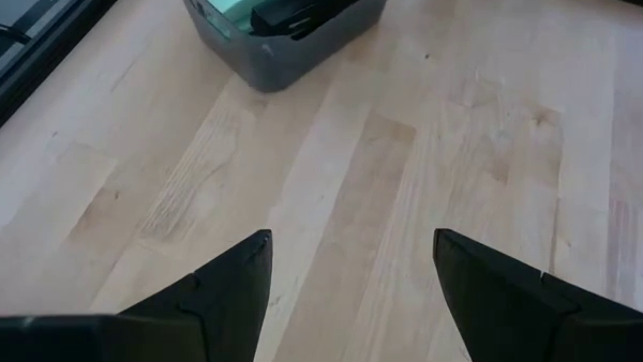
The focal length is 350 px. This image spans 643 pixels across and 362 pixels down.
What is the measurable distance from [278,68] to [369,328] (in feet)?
0.733

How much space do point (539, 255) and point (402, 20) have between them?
276 mm

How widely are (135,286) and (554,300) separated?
0.906 feet

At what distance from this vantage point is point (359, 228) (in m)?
0.291

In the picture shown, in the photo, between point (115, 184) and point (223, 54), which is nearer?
point (115, 184)

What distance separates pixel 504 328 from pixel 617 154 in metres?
0.369

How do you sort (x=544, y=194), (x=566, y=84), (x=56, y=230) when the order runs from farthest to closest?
(x=566, y=84)
(x=544, y=194)
(x=56, y=230)

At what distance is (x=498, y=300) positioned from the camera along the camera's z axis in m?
0.074

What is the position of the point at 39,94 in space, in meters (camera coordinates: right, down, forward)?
(-0.262, -0.080, 0.317)

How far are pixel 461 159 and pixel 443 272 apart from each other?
0.247 metres

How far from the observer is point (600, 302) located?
2.45 inches

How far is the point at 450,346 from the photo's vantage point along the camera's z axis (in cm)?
26.0

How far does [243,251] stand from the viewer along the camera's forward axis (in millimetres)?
88

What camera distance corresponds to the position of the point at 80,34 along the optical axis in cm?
34.4

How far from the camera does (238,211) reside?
28.9cm

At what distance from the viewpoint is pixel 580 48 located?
388mm

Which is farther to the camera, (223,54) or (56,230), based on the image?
(223,54)

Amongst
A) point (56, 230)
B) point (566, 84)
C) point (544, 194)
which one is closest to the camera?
point (56, 230)

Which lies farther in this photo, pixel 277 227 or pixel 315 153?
pixel 315 153

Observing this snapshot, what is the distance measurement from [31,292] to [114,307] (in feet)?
0.205

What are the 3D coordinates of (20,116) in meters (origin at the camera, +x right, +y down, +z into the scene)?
(-0.271, -0.058, 0.308)

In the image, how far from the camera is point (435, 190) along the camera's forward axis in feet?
1.014

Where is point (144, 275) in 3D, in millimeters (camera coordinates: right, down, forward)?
(-136, 73, 264)
